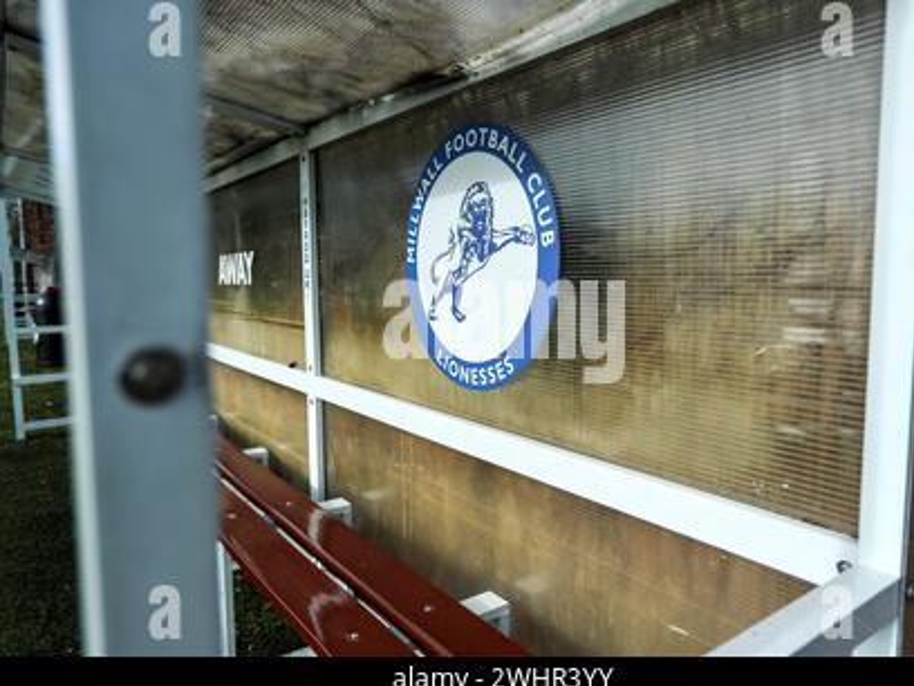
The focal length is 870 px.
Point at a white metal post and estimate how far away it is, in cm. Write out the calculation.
Pixel: (310, 323)
Edges: (305, 149), (319, 498)
Apparent span = sqrt((319 - 305)**2 + (498 - 149)**2) = 349 px
True span ~ 102.5 cm
Distance = focal length * true span / apparent span = 870 * 102.5 / 349 = 255.5 cm
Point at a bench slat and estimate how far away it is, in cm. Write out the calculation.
Pixel: (368, 568)
Edges: (218, 456), (520, 655)
Apparent span = sqrt((520 - 218)**2 + (655 - 456)**2) = 362 px
True span ~ 69.2 cm
Distance = focal length * true span / apparent span = 870 * 69.2 / 362 = 166.3 cm
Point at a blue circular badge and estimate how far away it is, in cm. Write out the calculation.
Pixel: (482, 256)
Edges: (480, 388), (485, 124)
Apparent span = sqrt((485 - 480)**2 + (388 - 124)**2) = 264 px
True span ~ 55.9 cm
Distance = focal length * true span / apparent span = 870 * 55.9 / 264 = 184.2 cm
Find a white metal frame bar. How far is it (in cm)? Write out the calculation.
Pixel: (585, 476)
Edges: (209, 350), (850, 561)
Apparent span = sqrt((850 - 209)**2 + (561 - 350)**2) = 675 px
True span ~ 116.9 cm
Distance = focal length * true span / apparent span = 870 * 116.9 / 675 = 150.7 cm
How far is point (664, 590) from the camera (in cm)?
151.5
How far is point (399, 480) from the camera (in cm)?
220.9
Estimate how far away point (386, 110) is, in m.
2.096
